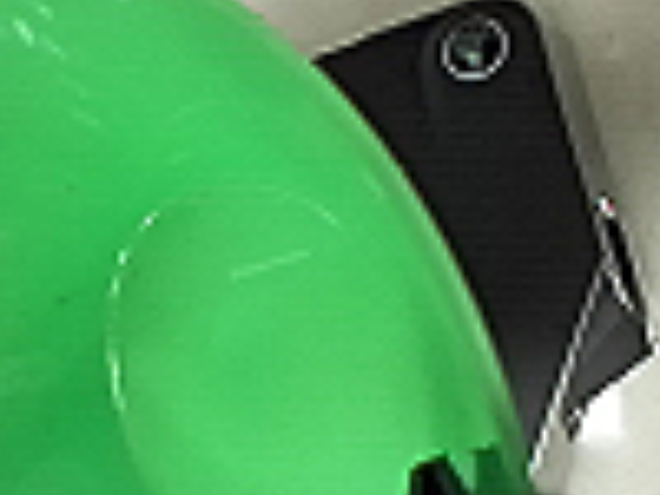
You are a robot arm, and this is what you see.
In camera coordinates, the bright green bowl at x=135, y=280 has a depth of 186 millimetres.
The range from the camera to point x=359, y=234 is 161 millimetres.
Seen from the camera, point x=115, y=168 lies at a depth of 181 millimetres.
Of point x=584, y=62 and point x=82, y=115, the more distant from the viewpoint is point x=584, y=62.
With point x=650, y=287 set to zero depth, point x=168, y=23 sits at -510 millimetres.
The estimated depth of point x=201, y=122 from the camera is 173 millimetres.
